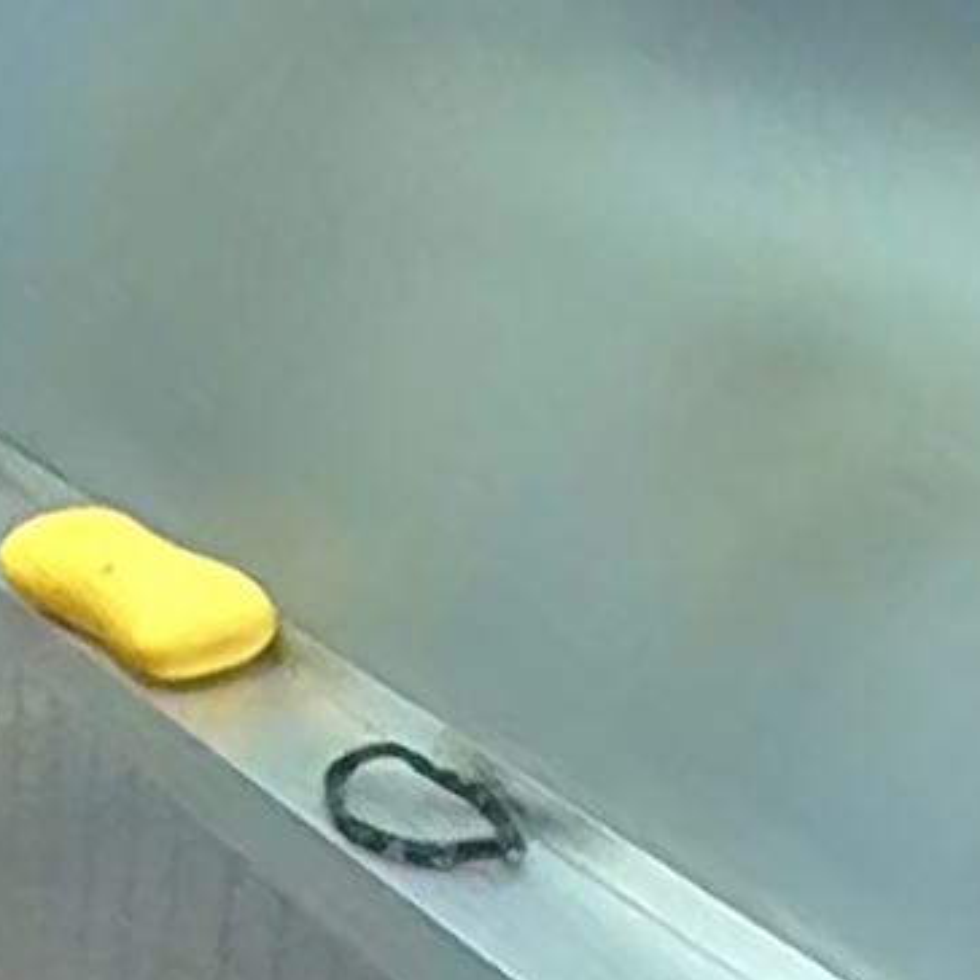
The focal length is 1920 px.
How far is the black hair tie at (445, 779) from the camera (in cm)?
48.9
